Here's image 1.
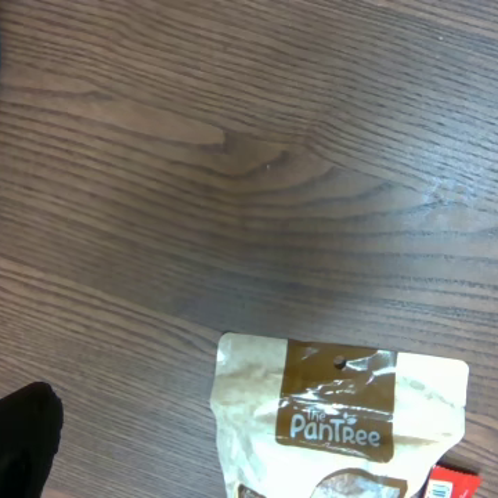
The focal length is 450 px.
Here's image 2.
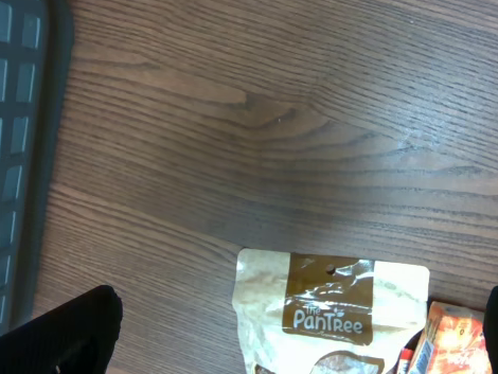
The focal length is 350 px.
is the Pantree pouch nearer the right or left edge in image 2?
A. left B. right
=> B.
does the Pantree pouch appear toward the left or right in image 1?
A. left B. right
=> B.
